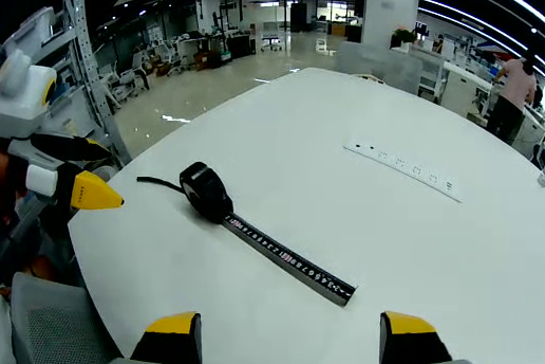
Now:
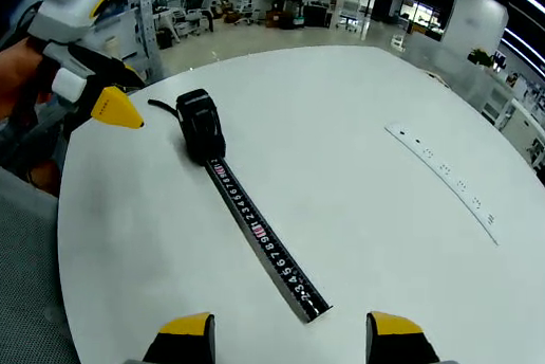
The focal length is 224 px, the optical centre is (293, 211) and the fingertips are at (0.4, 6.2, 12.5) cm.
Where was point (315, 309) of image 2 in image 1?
[347, 293]
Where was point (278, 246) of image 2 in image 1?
[304, 262]
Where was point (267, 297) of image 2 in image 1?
[307, 301]
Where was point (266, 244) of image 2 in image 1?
[296, 264]
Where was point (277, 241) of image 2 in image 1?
[302, 259]
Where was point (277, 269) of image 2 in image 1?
[311, 277]
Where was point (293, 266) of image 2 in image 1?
[320, 271]
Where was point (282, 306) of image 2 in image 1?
[320, 301]
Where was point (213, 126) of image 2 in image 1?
[221, 192]
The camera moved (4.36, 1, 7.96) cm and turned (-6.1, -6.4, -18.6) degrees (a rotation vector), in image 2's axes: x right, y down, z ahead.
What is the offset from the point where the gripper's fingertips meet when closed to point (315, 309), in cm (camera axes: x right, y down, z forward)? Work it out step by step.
Same point in image 1: (347, 293)
Lens distortion: small
With the camera's turn undone = (347, 293) rotated by (6.1, 6.4, 18.6) degrees = (346, 286)
Disparity in x = 346 − 315 = 31 px
Pixels from centre = 346 − 293 = 53 px
Depth = (focal length × move right − pixels from centre × move ahead) / disparity = (224 × 4.36 − 53 × 7.96) / 31 = (976.64 − 421.88) / 31 = 554.76 / 31 = 17.9 cm
Right of the camera ≈ 1.9 cm
Down from the camera ≈ 8.4 cm
From the fingertips = (right, down, depth) − fingertips = (1.9, 8.4, 17.9) − (0.4, 6.2, 12.5) = (1.5, 2.2, 5.4) cm
Would the fingertips close on that exact spot? no
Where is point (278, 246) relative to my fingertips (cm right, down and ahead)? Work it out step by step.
Same point in image 1: (304, 262)
Lens distortion: small
With the camera's turn undone = (304, 262) rotated by (6.1, 6.4, 18.6) degrees = (316, 243)
Disparity in x = 316 − 278 = 38 px
Pixels from centre = 316 − 293 = 23 px
Depth = (focal length × move right − pixels from centre × move ahead) / disparity = (224 × 4.36 − 23 × 7.96) / 38 = (976.64 − 183.08) / 38 = 793.56 / 38 = 20.9 cm
Right of the camera = (x − centre x) × depth / focal length = (278 − 293) × 20.9 / 224 = -1.4 cm
Down from the camera = (y − centre y) × depth / focal length = (246 − 211) × 20.9 / 224 = 3.3 cm
From the fingertips = (right, down, depth) − fingertips = (-1.4, 3.3, 20.9) − (0.4, 6.2, 12.5) = (-1.8, -2.9, 8.4) cm
Would the fingertips close on that exact spot? no
